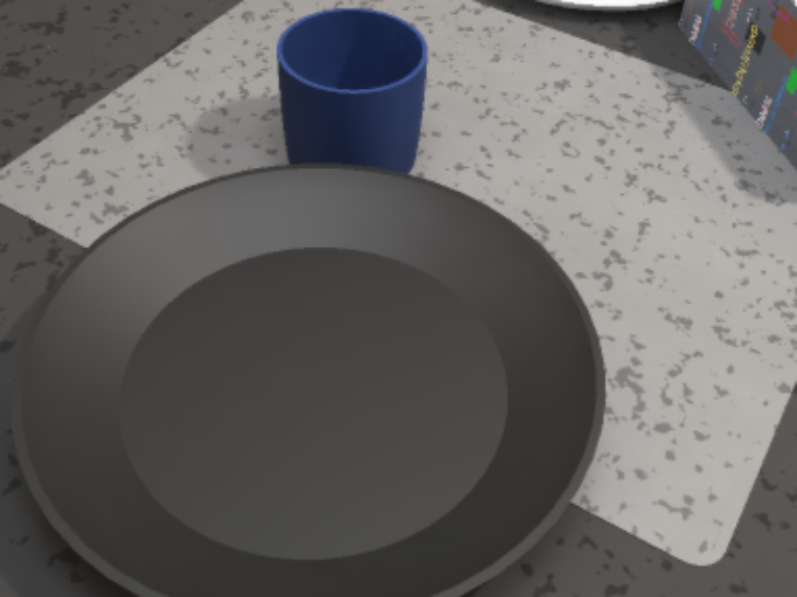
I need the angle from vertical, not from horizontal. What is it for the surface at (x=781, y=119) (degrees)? 0 degrees.
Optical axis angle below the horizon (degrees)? 48 degrees.
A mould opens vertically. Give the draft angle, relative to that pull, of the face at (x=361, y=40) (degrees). 1 degree.
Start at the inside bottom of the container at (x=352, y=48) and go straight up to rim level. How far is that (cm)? 5.3 cm.
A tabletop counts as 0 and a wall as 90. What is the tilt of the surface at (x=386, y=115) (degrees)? 89 degrees.
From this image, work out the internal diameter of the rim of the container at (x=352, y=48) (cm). 5.8 cm.
